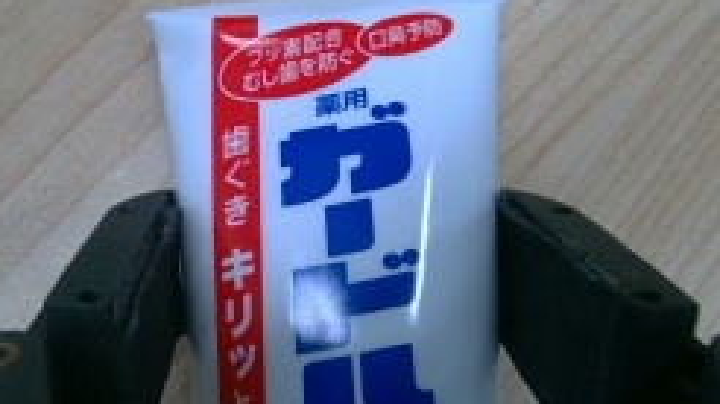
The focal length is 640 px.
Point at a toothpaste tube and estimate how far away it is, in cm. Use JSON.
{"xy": [332, 92], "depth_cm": 8.4}
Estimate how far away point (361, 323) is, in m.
0.080
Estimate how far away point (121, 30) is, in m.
0.120
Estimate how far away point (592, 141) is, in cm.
11.7
